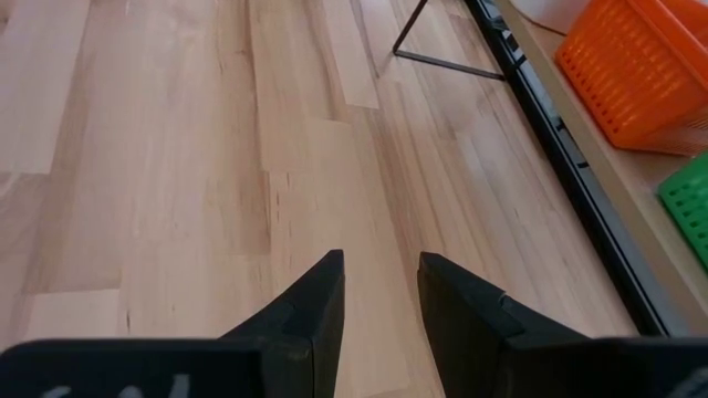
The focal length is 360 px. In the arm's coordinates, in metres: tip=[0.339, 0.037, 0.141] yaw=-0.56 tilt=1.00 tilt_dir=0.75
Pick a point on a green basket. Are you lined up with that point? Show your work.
Green basket: at (684, 187)
Going straight down, the gripper lands at: (279, 356)
Gap right in the picture ≈ 0.194 m
Gap up in the picture ≈ 0.077 m
Picture right, in the arm's axes = (cos(yaw), sin(yaw)) = (cos(-0.56), sin(-0.56)) = (0.847, -0.531)
Picture up, in the arm's axes = (-sin(yaw), cos(yaw)) = (0.531, 0.847)
Move = gap right · picture right + gap up · picture up = 0.194 · (0.847, -0.531) + 0.077 · (0.531, 0.847) = (0.205, -0.038) m
Target = tip + move = (0.339, 0.037) + (0.205, -0.038) = (0.544, -0.001) m
Distance to move = √(0.205² + (-0.038)²) = 0.208 m
Lined up (within 0.02 m)? 0.208 ≥ 0.02, so no
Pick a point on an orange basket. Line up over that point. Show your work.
Orange basket: at (633, 51)
Going straight down, the gripper lands at: (279, 356)
Gap right in the picture ≈ 0.157 m
Gap up in the picture ≈ 0.150 m
Picture right, in the arm's axes = (cos(yaw), sin(yaw)) = (cos(-0.56), sin(-0.56)) = (0.847, -0.531)
Picture up, in the arm's axes = (-sin(yaw), cos(yaw)) = (0.531, 0.847)
Move = gap right · picture right + gap up · picture up = 0.157 · (0.847, -0.531) + 0.150 · (0.531, 0.847) = (0.213, 0.044) m
Target = tip + move = (0.339, 0.037) + (0.213, 0.044) = (0.552, 0.081) m
Distance to move = √(0.213² + 0.044²) = 0.217 m
Lined up before moving (within 0.02 m)? 0.217 ≥ 0.02, so no
